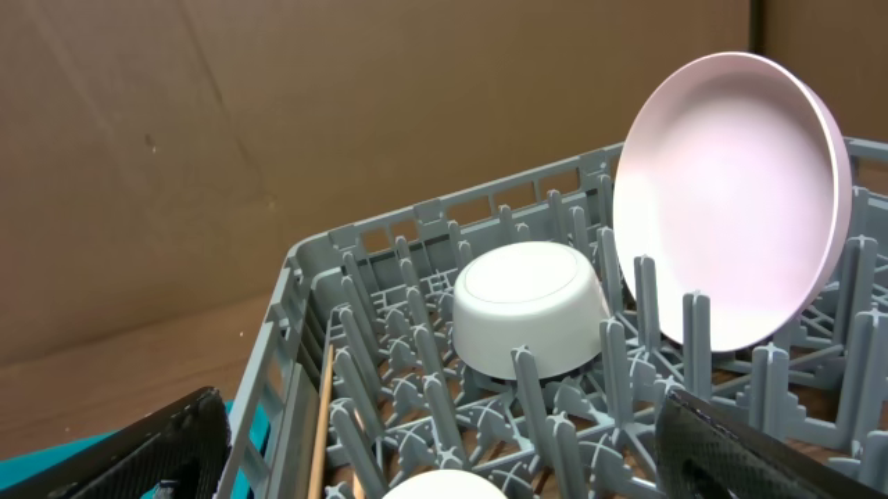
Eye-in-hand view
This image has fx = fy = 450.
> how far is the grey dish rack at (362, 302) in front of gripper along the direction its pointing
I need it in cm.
Depth-wise, along the approach, the grey dish rack at (362, 302) lies in front of the fingers by 32.4 cm.
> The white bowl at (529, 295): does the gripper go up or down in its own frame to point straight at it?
In the tool frame, the vertical direction toward the white bowl at (529, 295) is down.
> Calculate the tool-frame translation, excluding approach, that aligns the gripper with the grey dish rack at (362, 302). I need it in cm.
In the end effector's frame, pointing the fingers straight at the grey dish rack at (362, 302) calls for a shift of 8.1 cm left and 17.1 cm down.
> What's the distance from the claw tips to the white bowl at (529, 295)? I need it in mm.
The Euclidean distance from the gripper fingertips to the white bowl at (529, 295) is 198 mm.
